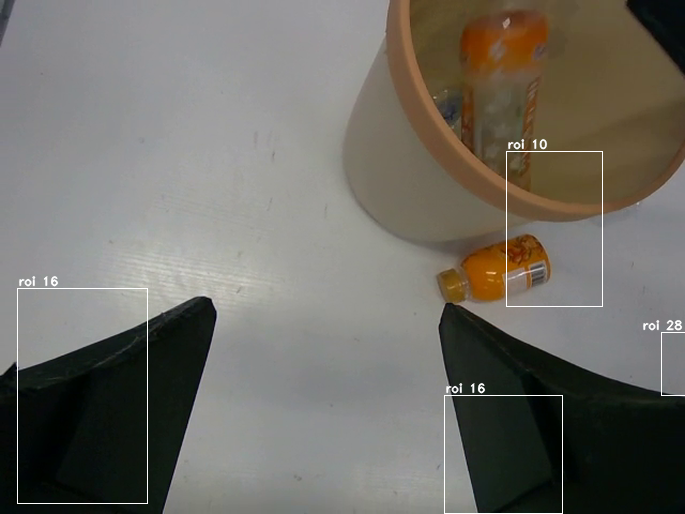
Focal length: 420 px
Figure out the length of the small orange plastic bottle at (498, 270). 123 mm
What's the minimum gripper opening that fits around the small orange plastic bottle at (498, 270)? 58 mm
